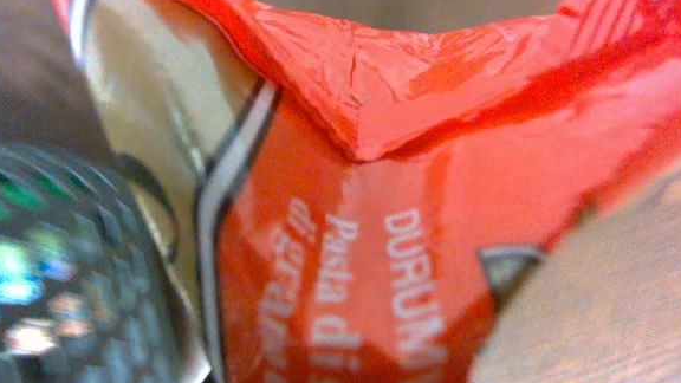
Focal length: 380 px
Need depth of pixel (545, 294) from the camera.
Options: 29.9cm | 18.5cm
29.9cm
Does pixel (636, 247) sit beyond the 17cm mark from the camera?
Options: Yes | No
Yes
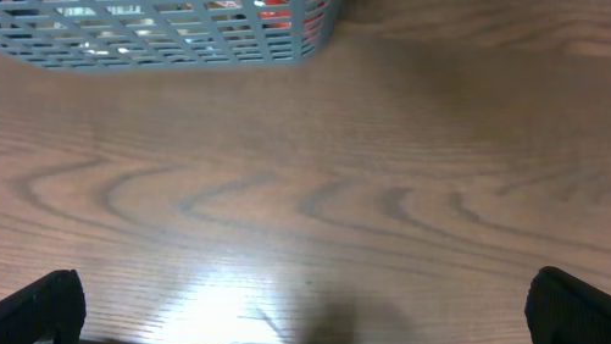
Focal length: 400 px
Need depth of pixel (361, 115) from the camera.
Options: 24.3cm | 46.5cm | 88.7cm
46.5cm
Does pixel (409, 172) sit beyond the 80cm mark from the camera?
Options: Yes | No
No
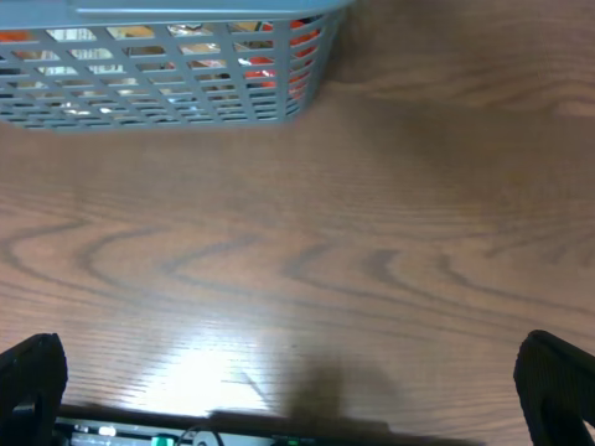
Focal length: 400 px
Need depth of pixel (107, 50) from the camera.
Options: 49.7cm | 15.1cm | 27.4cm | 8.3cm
27.4cm
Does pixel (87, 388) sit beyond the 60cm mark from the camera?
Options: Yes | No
No
